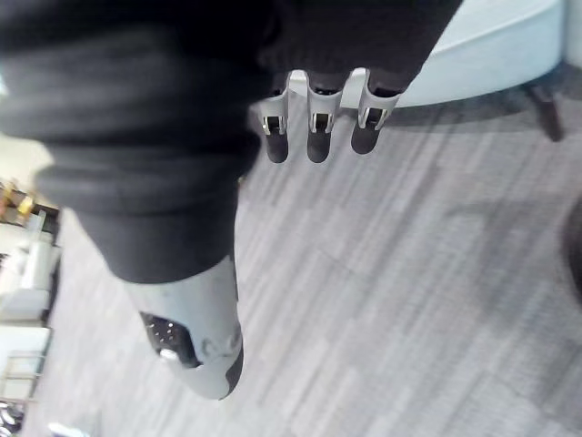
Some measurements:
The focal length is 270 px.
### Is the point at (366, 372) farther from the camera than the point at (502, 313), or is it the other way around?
the point at (366, 372)

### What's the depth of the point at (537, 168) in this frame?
~551 millimetres

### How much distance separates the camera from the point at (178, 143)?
~47 millimetres

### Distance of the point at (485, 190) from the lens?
~604 millimetres

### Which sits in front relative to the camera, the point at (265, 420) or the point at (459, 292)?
the point at (459, 292)

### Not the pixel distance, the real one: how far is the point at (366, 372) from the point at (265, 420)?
~366 millimetres

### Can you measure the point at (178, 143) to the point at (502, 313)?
~664 millimetres

